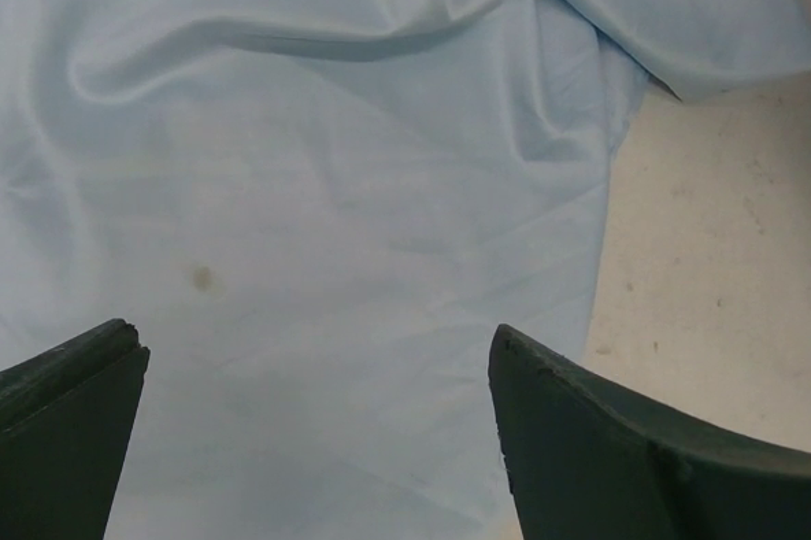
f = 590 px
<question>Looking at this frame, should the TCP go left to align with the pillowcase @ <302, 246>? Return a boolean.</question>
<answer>True</answer>
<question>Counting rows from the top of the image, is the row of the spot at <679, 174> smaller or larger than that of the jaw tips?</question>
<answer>Smaller</answer>
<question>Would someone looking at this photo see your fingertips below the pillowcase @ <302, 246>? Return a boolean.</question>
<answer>True</answer>
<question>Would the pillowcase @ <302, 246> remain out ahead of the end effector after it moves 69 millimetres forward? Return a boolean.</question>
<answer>True</answer>
